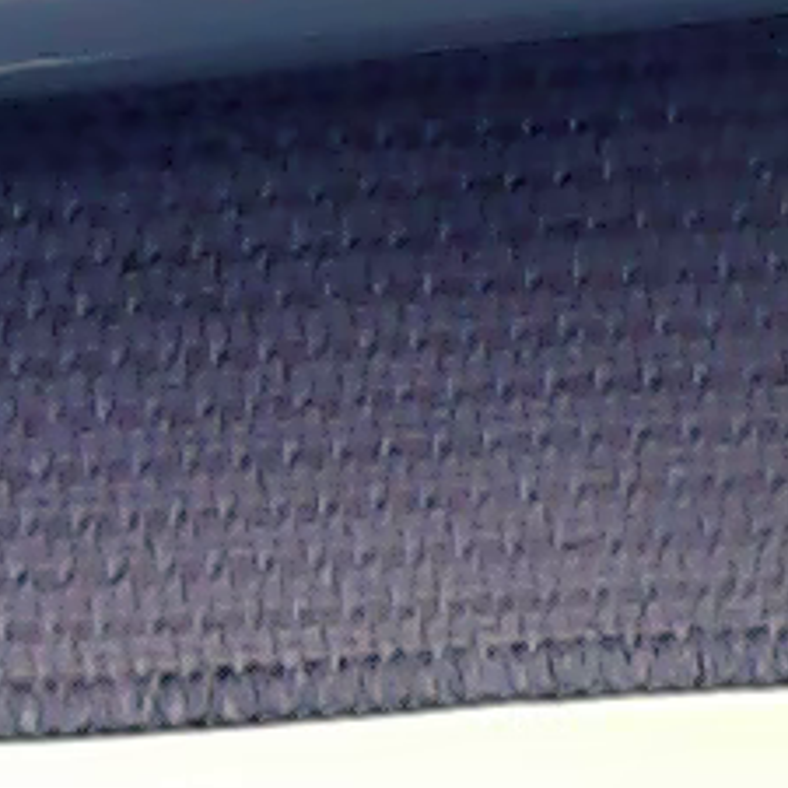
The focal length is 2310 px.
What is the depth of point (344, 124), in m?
0.300
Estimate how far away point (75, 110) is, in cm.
30.0
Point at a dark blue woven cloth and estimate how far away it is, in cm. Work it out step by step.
Pixel: (726, 355)
Opposite edges: (109, 101), (147, 726)
Size in the image = √((147 - 109)² + (726 - 101)²) = 626 px
Physical size ≈ 8.4 cm
Depth = focal length × physical size / size in the image = 2310 × 8.4 / 626 = 31.0 cm
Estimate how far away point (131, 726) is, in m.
0.313
